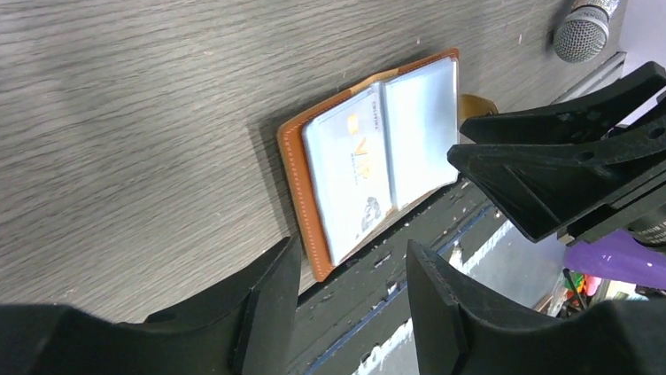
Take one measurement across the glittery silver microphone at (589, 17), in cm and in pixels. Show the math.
True span ≈ 4.0 cm
Opposite edges: (572, 9), (608, 27)
Span in the image = √((608 - 572)² + (27 - 9)²) = 40 px
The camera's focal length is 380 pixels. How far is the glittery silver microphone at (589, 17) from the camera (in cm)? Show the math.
Depth = focal length × true span / span in the image = 380 × 4.0 / 40 = 38.0 cm
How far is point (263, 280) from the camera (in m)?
0.10
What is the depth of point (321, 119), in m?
0.20
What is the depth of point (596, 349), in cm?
3.6
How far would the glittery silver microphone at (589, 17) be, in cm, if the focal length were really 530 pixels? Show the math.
Depth = focal length × true span / span in the image = 530 × 4.0 / 40 = 53.0 cm
